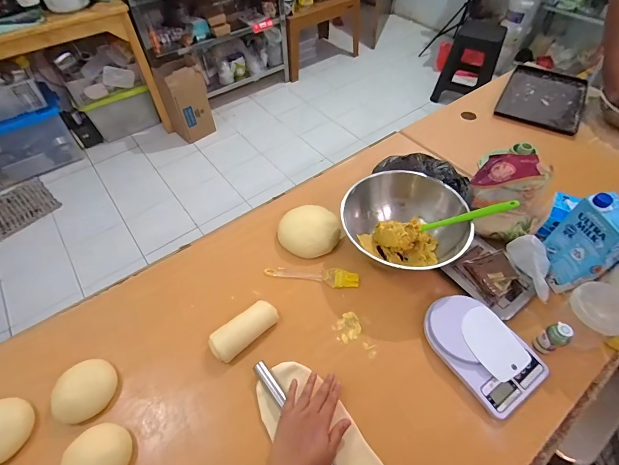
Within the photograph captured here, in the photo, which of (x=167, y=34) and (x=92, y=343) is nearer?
(x=92, y=343)

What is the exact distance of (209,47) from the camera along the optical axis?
2214 millimetres

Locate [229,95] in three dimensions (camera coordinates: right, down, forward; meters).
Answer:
(-0.605, -1.039, 2.470)

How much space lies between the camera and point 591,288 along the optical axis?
557mm

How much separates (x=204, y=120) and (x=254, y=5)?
0.946m

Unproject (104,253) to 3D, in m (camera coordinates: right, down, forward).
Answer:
(-1.040, 0.106, 1.653)

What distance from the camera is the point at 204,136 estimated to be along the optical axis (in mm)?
2185

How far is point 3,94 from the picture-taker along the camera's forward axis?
172.2cm

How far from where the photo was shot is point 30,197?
6.121 ft

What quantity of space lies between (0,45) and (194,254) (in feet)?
5.799

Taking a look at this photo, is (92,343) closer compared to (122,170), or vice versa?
(92,343)

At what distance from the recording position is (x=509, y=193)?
0.680 m

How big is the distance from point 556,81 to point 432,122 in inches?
19.74

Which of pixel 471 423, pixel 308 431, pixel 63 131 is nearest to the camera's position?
pixel 308 431

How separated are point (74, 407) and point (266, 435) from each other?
1.071 feet

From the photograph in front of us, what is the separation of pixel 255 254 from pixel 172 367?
27.7 cm

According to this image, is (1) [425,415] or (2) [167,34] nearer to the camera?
(1) [425,415]

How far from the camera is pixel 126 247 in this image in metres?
1.674

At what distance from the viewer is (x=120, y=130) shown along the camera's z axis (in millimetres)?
2118

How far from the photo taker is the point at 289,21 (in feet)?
7.732

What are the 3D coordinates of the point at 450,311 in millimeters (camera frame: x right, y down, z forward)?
(262, 148, 606)

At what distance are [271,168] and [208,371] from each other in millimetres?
1536

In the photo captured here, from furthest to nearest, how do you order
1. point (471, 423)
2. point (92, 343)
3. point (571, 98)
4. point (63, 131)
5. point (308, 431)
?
1. point (63, 131)
2. point (571, 98)
3. point (92, 343)
4. point (471, 423)
5. point (308, 431)
